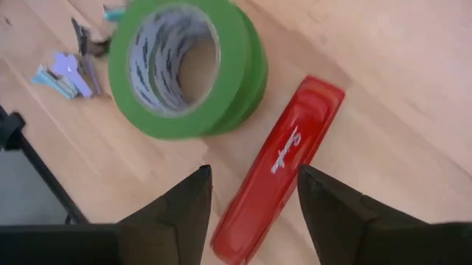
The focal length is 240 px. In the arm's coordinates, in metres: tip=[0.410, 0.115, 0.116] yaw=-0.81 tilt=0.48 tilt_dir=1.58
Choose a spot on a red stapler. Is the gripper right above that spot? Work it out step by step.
Red stapler: at (284, 159)
Going straight down, the gripper lands at: (282, 157)
Gap right in the picture: about 0.002 m
Gap up in the picture: about -0.001 m
Picture right, in the arm's axes = (cos(yaw), sin(yaw)) = (cos(-0.81), sin(-0.81)) = (0.689, -0.724)
Picture up, in the arm's axes = (-sin(yaw), cos(yaw)) = (0.724, 0.689)
Move = gap right * picture right + gap up * picture up = 0.002 * (0.689, -0.724) + (-0.001) * (0.724, 0.689) = (0.001, -0.002) m
Goal = tip + move = (0.410, 0.115) + (0.001, -0.002) = (0.411, 0.113) m
Length of the move = sqrt(0.001^2 + (-0.002)^2) = 0.002 m
Lined up (within 0.02 m)? 0.002 < 0.02, so yes
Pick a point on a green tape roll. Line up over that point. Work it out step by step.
Green tape roll: at (184, 70)
Going straight down, the gripper lands at: (282, 157)
Gap right in the picture: about -0.114 m
Gap up in the picture: about 0.081 m
Picture right, in the arm's axes = (cos(yaw), sin(yaw)) = (cos(-0.81), sin(-0.81)) = (0.689, -0.724)
Picture up, in the arm's axes = (-sin(yaw), cos(yaw)) = (0.724, 0.689)
Move = gap right * picture right + gap up * picture up = -0.114 * (0.689, -0.724) + 0.081 * (0.724, 0.689) = (-0.020, 0.138) m
Goal = tip + move = (0.410, 0.115) + (-0.020, 0.138) = (0.390, 0.253) m
Length of the move = sqrt((-0.020)^2 + 0.138^2) = 0.139 m
Lined up before the move (within 0.02 m)? 0.139 >= 0.02, so no
